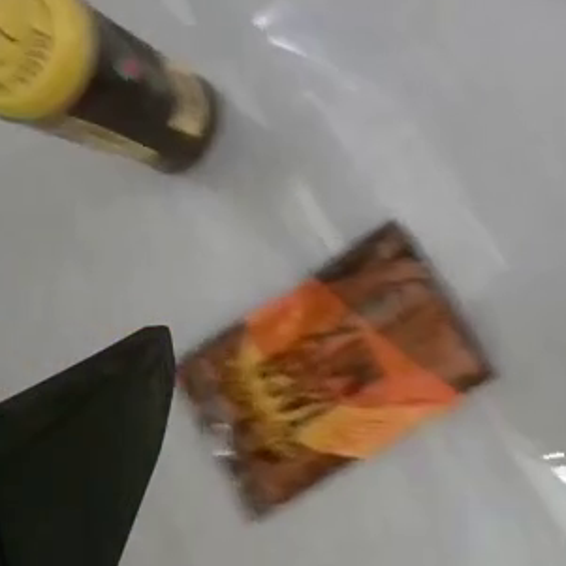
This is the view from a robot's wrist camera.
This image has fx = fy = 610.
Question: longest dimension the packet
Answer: About 0.126 metres.

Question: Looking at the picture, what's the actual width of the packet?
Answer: About 0.078 metres.

